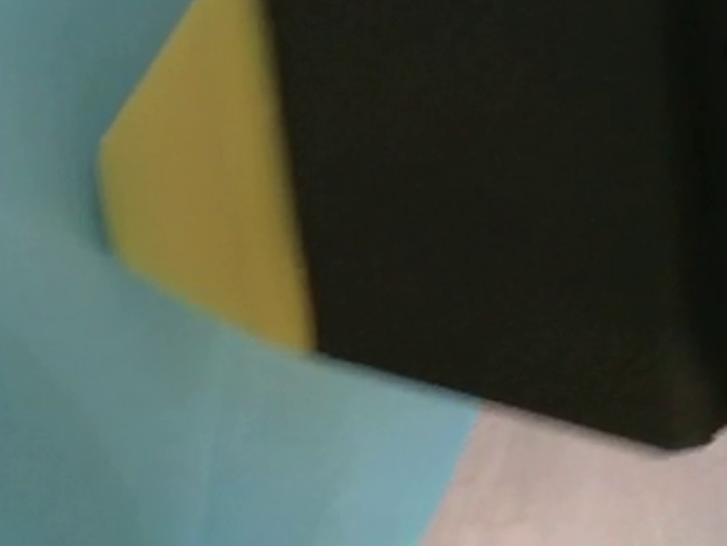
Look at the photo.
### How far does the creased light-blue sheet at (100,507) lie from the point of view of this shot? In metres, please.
I'd say 0.105m.

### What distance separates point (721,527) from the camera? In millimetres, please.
The camera is 191mm from point (721,527).

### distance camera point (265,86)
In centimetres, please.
7.4cm from the camera.

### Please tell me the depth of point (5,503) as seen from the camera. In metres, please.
It's about 0.098m away.

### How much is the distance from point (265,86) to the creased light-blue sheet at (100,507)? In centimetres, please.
Around 6.0cm, point to point.

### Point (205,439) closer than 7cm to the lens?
no

